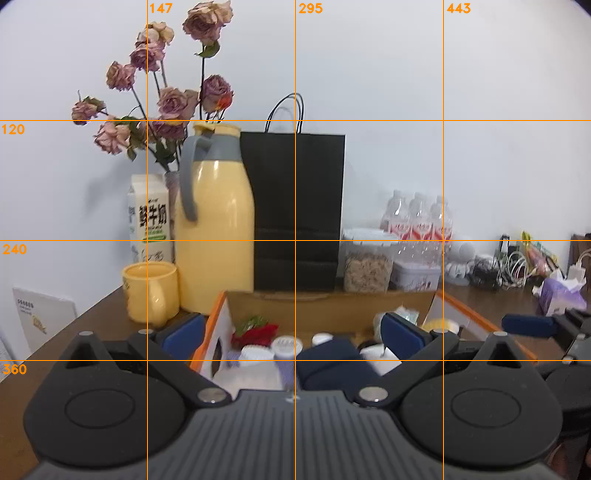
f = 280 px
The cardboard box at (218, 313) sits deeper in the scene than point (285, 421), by 10.1 inches.
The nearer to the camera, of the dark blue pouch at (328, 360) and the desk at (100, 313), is the dark blue pouch.
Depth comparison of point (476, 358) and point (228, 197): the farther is point (228, 197).
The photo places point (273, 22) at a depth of 21.8 inches.
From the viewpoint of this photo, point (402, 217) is 25.5 inches away.
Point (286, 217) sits 22.1 inches from the camera.
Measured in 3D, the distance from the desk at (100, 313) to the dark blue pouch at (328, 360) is 15.4 inches.
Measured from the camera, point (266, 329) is 13.2 inches away.
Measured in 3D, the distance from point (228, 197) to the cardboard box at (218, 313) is 7.5 inches.
